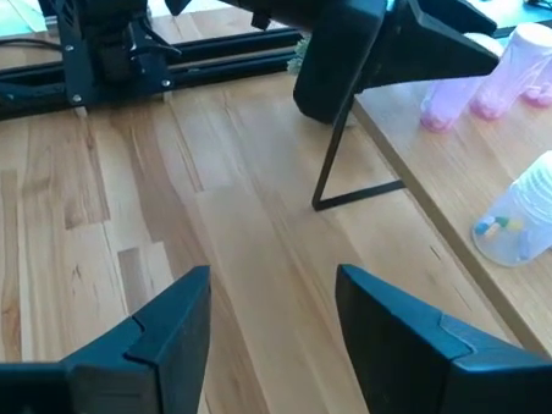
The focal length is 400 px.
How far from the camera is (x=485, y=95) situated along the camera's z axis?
0.982ft

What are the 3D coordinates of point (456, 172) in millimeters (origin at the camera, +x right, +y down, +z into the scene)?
(117, -22, 269)

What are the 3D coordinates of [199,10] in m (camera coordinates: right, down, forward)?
(-0.122, -0.312, 0.623)

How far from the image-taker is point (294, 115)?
0.51 m

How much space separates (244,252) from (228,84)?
254 millimetres

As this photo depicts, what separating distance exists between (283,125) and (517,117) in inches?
9.90

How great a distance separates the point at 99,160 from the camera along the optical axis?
42.4 cm

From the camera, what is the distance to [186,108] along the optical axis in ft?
1.61

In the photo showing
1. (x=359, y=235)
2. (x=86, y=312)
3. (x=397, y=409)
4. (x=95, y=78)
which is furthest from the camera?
(x=95, y=78)

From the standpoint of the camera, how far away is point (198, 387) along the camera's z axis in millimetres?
86

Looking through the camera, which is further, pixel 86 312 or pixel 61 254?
pixel 61 254

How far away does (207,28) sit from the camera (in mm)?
594

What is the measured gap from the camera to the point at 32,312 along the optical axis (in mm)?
318

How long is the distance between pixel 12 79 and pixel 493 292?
1.760ft

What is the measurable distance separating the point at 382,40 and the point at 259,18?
0.08 m

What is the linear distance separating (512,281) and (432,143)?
104mm

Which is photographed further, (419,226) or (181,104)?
(181,104)

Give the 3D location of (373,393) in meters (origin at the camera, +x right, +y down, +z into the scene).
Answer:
(0.020, 0.040, 0.085)

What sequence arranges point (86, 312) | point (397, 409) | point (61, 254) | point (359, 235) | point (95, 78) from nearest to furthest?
point (397, 409)
point (86, 312)
point (61, 254)
point (359, 235)
point (95, 78)

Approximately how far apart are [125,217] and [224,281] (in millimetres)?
121

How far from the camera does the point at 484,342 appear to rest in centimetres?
6.7

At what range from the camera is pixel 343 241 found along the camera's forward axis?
40.3cm

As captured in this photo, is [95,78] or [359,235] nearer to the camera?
[359,235]
